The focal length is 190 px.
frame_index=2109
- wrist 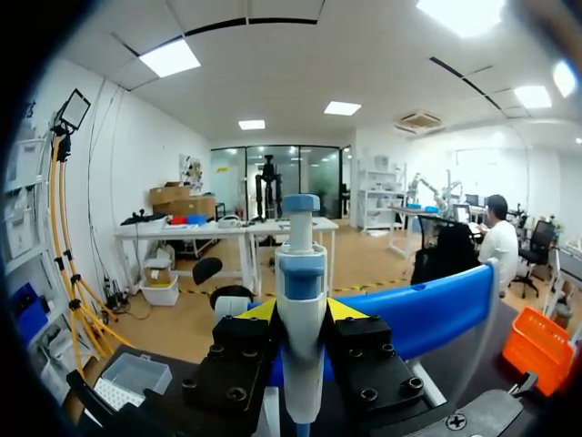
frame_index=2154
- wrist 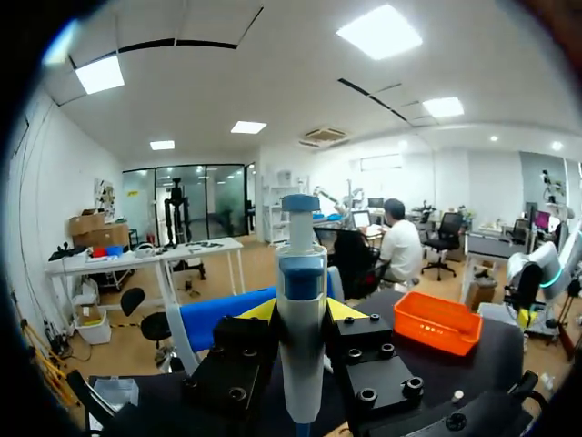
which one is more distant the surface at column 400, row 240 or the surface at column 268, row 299 the surface at column 400, row 240
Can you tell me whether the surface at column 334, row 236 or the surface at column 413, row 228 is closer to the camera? the surface at column 334, row 236
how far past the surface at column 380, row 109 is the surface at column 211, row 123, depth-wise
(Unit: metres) 0.41 metres
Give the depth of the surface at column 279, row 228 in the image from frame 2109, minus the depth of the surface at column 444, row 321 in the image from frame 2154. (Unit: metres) 1.16 metres
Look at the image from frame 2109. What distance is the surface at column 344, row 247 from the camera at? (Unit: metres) 3.39 metres
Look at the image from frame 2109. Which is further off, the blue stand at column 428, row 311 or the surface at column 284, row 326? the blue stand at column 428, row 311
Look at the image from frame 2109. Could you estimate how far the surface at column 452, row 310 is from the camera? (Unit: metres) 0.13 metres
